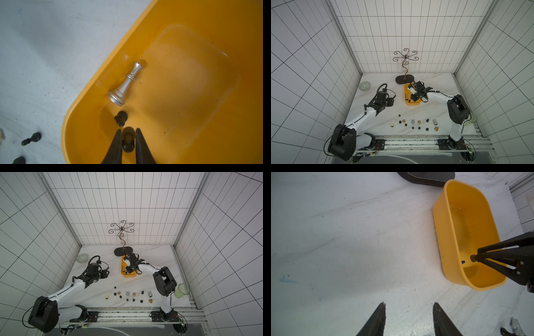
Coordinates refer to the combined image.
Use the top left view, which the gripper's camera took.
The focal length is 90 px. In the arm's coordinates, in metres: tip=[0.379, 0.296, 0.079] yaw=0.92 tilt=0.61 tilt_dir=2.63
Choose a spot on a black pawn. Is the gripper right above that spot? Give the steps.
Black pawn: at (128, 141)
Where the gripper would land: (128, 134)
Error right in the picture ≈ 0.001 m
Error up in the picture ≈ -0.002 m
Picture right, in the arm's axes = (cos(yaw), sin(yaw)) = (cos(0.92), sin(0.92)) = (0.606, 0.796)
Picture up, in the arm's axes = (-sin(yaw), cos(yaw)) = (-0.796, 0.606)
Move = error right × picture right + error up × picture up = 0.001 × (0.606, 0.796) + (-0.002) × (-0.796, 0.606) = (0.002, 0.000) m
Goal = tip + move = (0.379, 0.296) + (0.002, 0.000) = (0.381, 0.296) m
Length of the move = √(0.002² + 0.000²) = 0.002 m
Lined up (within 0.02 m)? 0.002 < 0.02, so yes
